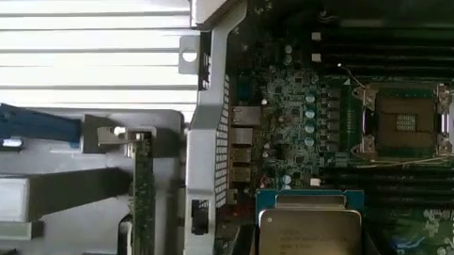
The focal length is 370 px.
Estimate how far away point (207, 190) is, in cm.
20.9
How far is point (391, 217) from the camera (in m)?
0.35
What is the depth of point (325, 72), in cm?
35.9
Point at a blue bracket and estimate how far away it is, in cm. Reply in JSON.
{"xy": [2, 120], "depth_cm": 25.5}
